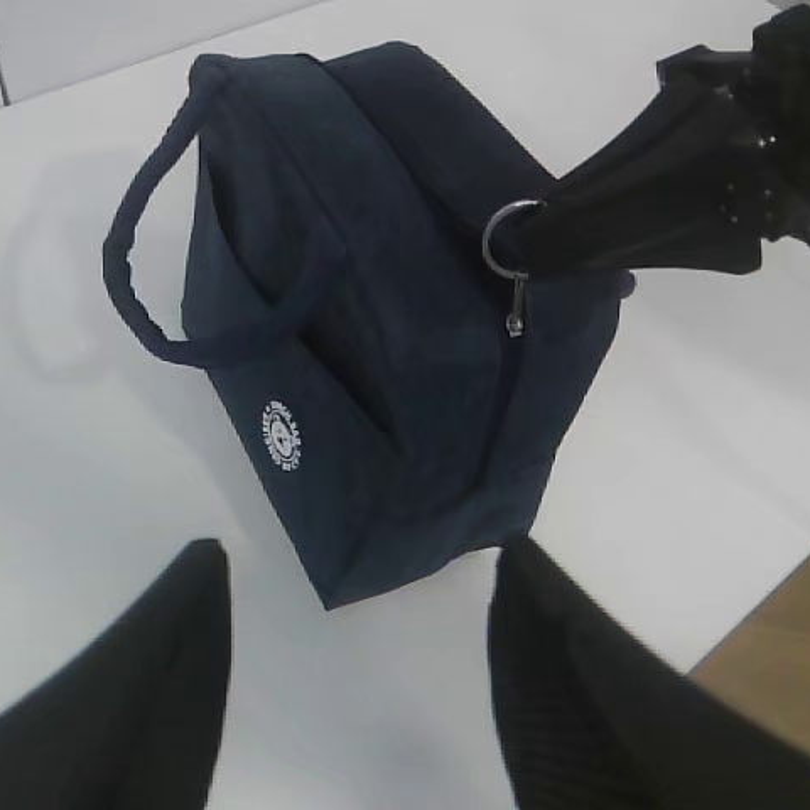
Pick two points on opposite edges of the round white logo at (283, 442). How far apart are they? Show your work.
True size ~ 3.4 cm
Edge pixels: (268, 404), (294, 469)
Size in pixels = sqrt((294 - 268)**2 + (469 - 404)**2) = 70 px
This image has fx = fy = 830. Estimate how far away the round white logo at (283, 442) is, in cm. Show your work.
Distance = focal length * true size / size in pixels = 830 * 3.4 / 70 = 40.3 cm
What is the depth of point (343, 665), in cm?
40.1
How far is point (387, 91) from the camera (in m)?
0.369
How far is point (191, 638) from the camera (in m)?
0.094
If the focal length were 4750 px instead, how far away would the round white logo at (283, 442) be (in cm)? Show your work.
Distance = focal length * true size / size in pixels = 4750 * 3.4 / 70 = 230.7 cm
